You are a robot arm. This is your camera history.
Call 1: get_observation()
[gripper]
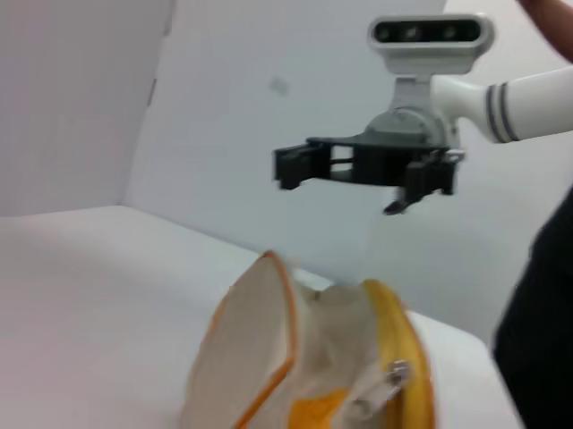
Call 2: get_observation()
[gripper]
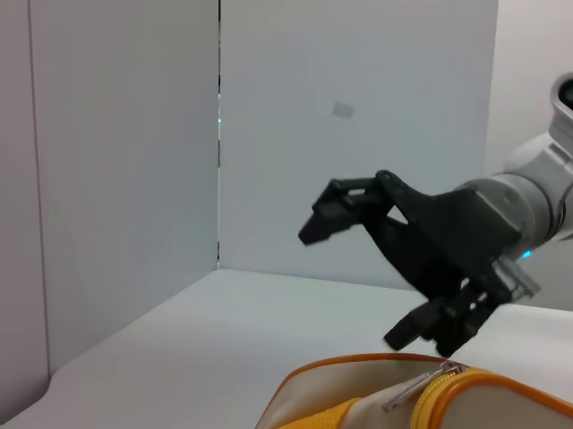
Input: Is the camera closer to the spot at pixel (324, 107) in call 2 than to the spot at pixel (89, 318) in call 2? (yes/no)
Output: No
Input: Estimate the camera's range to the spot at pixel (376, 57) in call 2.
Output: 79.8 cm
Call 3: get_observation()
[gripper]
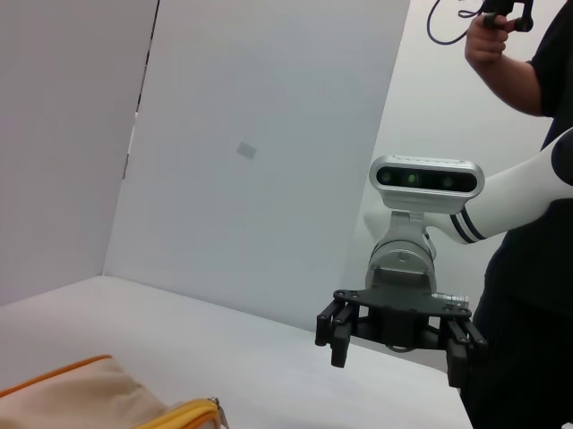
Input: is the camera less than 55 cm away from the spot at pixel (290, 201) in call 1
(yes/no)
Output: No
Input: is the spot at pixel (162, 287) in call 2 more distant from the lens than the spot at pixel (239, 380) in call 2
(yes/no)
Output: Yes
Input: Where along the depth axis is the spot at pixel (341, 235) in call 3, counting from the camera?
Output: 89.6 cm
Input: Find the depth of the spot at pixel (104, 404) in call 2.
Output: 49.2 cm
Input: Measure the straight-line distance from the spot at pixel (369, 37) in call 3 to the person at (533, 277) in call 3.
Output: 46.2 cm
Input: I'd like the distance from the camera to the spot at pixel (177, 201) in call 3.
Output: 93.3 cm
